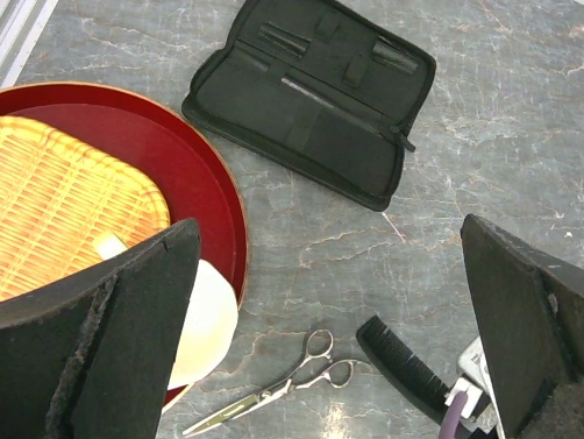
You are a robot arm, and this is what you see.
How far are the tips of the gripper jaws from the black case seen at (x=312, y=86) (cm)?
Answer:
35.5
